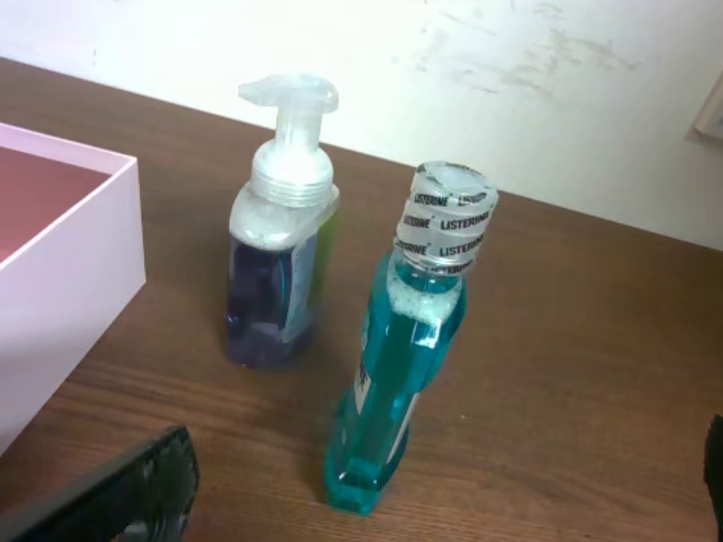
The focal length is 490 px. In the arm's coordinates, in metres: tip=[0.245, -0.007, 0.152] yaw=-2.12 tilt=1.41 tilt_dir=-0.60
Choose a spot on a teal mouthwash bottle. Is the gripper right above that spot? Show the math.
Teal mouthwash bottle: pixel (404, 365)
Spot straight below the gripper: below the image
Error right in the image: about 0.004 m
Error up in the image: about 0.079 m
Image right, in the arm's axes = (cos(yaw), sin(yaw)) = (cos(-2.12), sin(-2.12)) = (-0.522, -0.853)
Image up, in the arm's axes = (-sin(yaw), cos(yaw)) = (0.853, -0.522)
Move = error right * image right + error up * image up = 0.004 * (-0.522, -0.853) + 0.079 * (0.853, -0.522) = (0.065, -0.045) m
New position = tip + move = (0.245, -0.007) + (0.065, -0.045) = (0.310, -0.052) m
Distance to move = sqrt(0.065^2 + (-0.045)^2) = 0.079 m
Lined up (within 0.02 m)? 0.079 >= 0.02, so no
